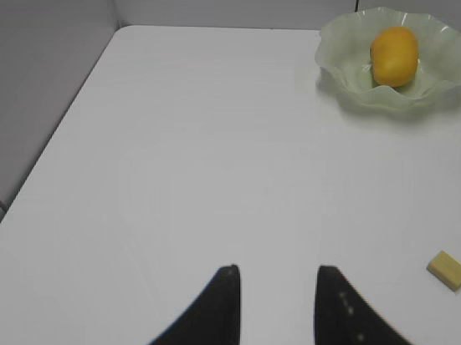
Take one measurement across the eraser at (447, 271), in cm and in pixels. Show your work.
Actual size ≈ 2.4 cm
Endpoints: (440, 280), (456, 261)
Apparent size = sqrt((456 - 440)^2 + (280 - 261)^2) = 25 px
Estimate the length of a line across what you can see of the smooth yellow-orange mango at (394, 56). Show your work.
Actual size ≈ 6.0 cm
Endpoints: (371, 56), (417, 56)
Apparent size = 417 - 371 = 46 px
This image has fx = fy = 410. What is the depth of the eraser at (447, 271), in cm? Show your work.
Distance = focal length * actual size / apparent size = 410 * 2.4 / 25 = 39.4 cm
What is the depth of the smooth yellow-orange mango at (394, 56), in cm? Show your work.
Distance = focal length * actual size / apparent size = 410 * 6.0 / 46 = 53.5 cm
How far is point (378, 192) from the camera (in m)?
0.455
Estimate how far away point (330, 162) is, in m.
0.486
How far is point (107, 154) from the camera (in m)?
0.500
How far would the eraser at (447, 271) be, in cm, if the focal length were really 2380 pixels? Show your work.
Distance = focal length * actual size / apparent size = 2380 * 2.4 / 25 = 228.5 cm
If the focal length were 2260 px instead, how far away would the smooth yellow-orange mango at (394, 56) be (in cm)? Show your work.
Distance = focal length * actual size / apparent size = 2260 * 6.0 / 46 = 294.8 cm
